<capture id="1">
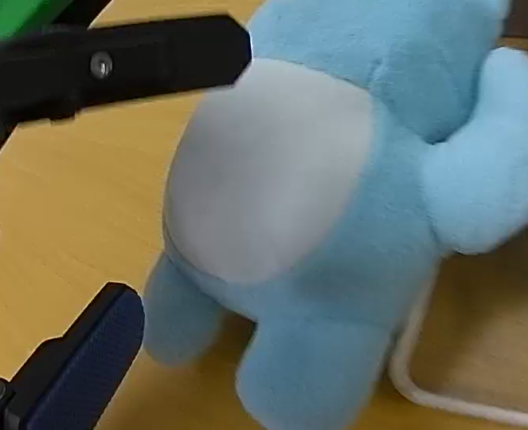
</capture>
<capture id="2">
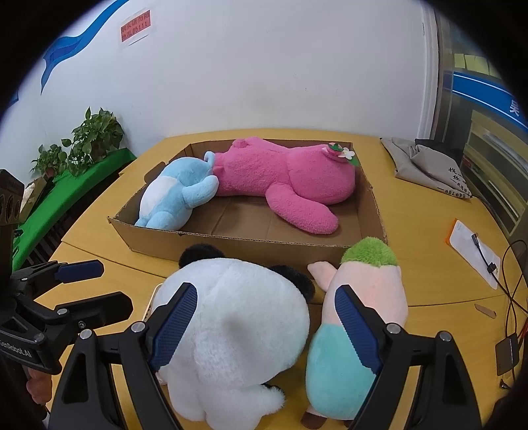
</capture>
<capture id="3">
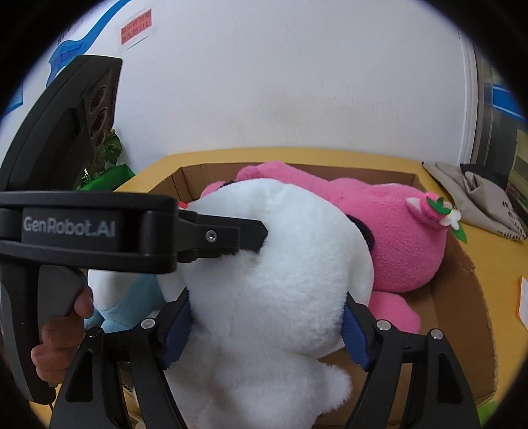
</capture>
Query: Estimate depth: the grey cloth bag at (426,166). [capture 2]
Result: about 45.8cm
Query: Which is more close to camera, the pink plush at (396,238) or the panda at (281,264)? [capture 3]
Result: the panda
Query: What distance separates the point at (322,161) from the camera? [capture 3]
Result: about 57.8cm
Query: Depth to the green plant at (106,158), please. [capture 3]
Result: about 78.6cm
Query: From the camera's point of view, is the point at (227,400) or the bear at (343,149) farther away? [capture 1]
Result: the point at (227,400)
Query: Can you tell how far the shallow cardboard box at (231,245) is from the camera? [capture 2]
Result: about 25.4cm
